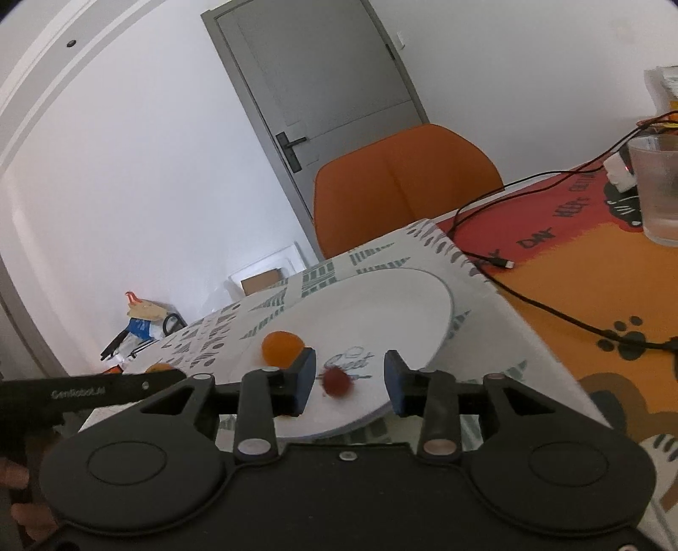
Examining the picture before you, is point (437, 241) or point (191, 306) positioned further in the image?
point (191, 306)

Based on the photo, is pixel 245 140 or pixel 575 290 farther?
pixel 245 140

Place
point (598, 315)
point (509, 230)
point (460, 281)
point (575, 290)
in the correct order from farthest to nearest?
point (509, 230) → point (460, 281) → point (575, 290) → point (598, 315)

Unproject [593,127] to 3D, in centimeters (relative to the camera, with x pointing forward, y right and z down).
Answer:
(51.6, 58.0, -36.1)

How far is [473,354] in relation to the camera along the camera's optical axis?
21.7 cm

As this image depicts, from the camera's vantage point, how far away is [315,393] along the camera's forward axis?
9.94 inches

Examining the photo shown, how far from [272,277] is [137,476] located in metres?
1.791

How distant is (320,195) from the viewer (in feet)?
2.463

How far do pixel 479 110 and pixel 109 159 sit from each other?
208.0 cm

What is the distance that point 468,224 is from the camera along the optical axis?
456 mm

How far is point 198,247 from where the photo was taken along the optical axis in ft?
5.711

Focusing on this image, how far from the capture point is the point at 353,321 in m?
0.315

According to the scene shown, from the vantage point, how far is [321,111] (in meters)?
1.516

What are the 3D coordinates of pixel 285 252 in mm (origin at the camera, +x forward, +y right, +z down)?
(1768, -359, -157)

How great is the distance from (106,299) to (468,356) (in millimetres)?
2430

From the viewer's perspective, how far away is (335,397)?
238 mm

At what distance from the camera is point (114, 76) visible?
4.162ft

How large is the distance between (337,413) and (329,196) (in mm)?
611

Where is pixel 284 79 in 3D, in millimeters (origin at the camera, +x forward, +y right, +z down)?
(1430, -345, -1074)

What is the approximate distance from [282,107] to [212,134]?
420mm

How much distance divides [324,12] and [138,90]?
118.9cm

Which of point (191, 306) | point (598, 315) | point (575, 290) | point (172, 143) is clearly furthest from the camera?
point (191, 306)

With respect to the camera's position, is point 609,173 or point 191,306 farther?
point 191,306
